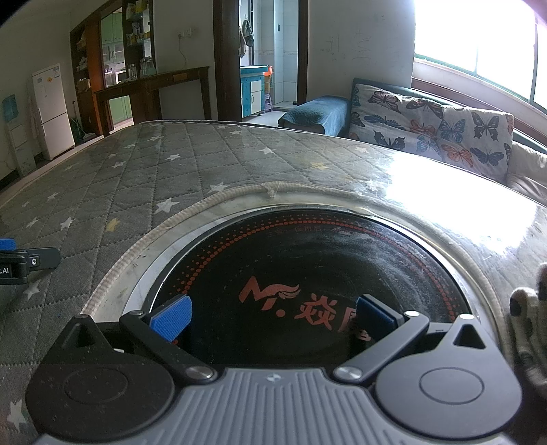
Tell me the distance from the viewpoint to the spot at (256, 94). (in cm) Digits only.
293.1
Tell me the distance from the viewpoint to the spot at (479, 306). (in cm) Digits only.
15.0
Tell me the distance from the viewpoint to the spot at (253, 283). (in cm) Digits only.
17.4
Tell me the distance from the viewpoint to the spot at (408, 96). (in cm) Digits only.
127.3
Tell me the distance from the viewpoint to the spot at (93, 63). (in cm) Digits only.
245.1
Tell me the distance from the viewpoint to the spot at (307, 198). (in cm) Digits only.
26.0
